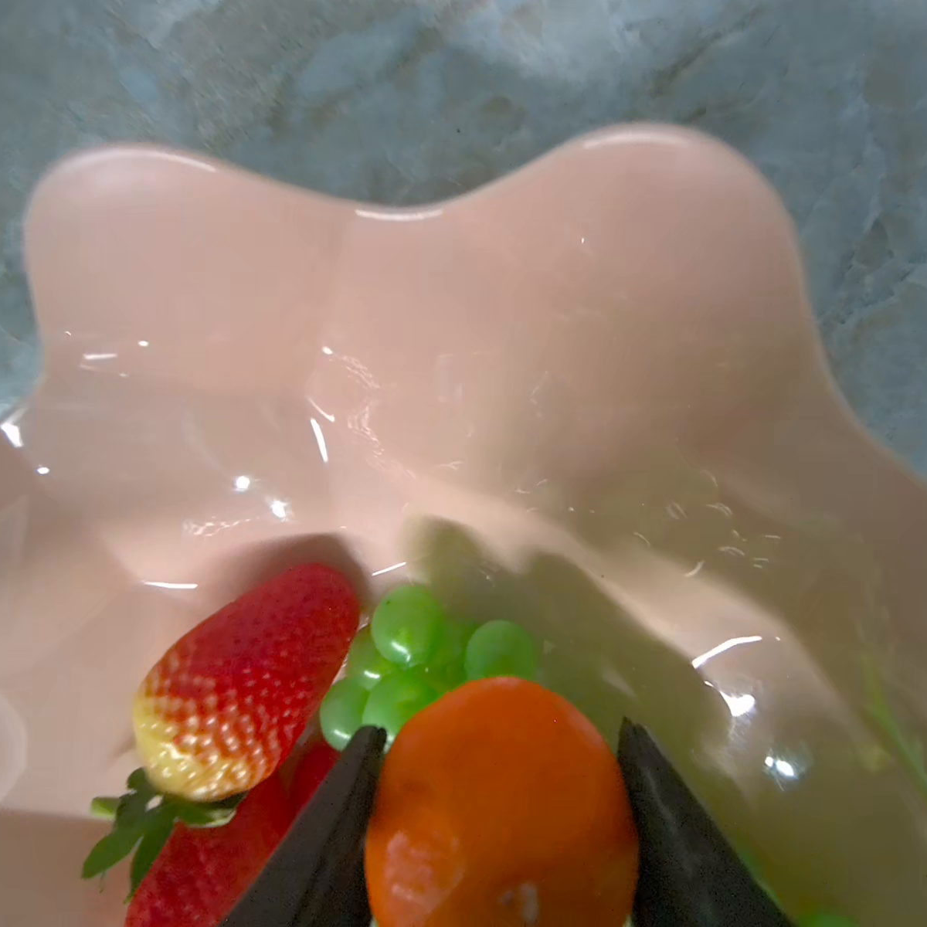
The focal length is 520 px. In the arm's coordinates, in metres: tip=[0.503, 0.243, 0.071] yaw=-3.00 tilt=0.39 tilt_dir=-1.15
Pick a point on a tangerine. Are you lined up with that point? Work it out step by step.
Tangerine: at (500, 803)
Where the gripper would land: (493, 756)
Offset right in the picture ≈ 0.004 m
Offset up in the picture ≈ 0.011 m (measured in the arm's xy plane; from this camera angle, the point appears below the landing spot)
Picture right, in the arm's axes = (cos(yaw), sin(yaw)) = (cos(-3.00), sin(-3.00)) = (-0.990, -0.141)
Picture up, in the arm's axes = (-sin(yaw), cos(yaw)) = (0.141, -0.990)
Move = offset right × picture right + offset up × picture up = 0.004 × (-0.990, -0.141) + 0.011 × (0.141, -0.990) = (-0.002, -0.011) m
Goal = tip + move = (0.503, 0.243) + (-0.002, -0.011) = (0.501, 0.232) m
Length of the move = √((-0.002)² + (-0.011)²) = 0.011 m
Lined up (within 0.02 m)? 0.011 < 0.02, so yes
